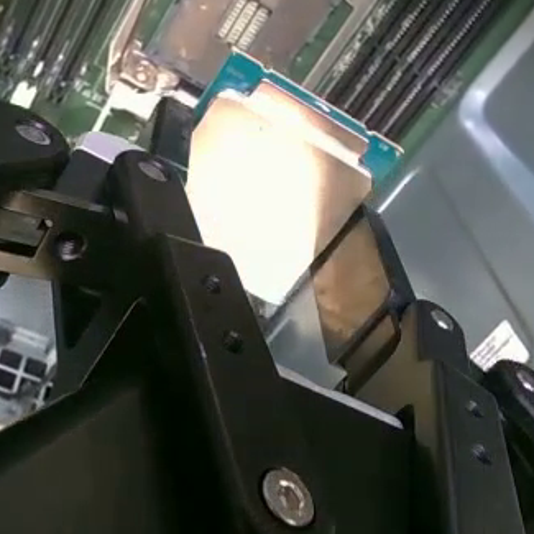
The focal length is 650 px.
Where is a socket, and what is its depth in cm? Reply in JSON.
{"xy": [247, 4], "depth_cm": 23.6}
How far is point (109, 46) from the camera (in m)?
0.24
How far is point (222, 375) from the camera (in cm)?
7.3
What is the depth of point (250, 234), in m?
0.15
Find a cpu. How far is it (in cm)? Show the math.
Location: (271, 186)
Edge pixels: (199, 118), (338, 232)
Span in the image = √((338 − 199)² + (232 − 118)²) = 180 px
Physical span ≈ 4.2 cm
Distance = focal length × physical span / span in the image = 650 × 4.2 / 180 = 15.2 cm
